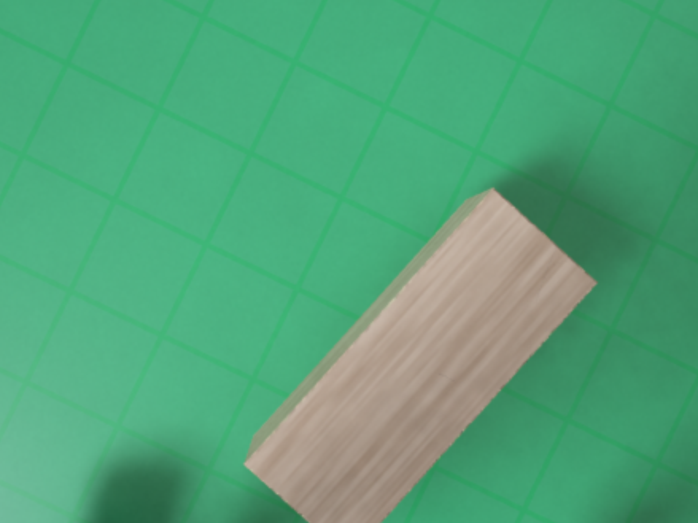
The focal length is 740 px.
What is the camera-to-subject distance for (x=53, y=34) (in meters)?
0.17

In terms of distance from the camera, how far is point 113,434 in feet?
0.54

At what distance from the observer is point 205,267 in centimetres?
16.7

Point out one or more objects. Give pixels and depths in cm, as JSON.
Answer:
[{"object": "block", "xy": [417, 369], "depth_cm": 14.4}]

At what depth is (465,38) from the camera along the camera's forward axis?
0.562 ft

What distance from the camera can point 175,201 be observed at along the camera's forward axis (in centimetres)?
16.7

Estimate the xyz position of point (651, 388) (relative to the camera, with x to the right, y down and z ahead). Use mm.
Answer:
(69, 29, 173)

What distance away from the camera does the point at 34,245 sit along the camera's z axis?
0.17 m

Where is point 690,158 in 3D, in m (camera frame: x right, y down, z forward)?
(0.078, -0.024, 0.174)

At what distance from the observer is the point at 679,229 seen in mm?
173

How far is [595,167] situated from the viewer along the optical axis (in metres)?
0.17
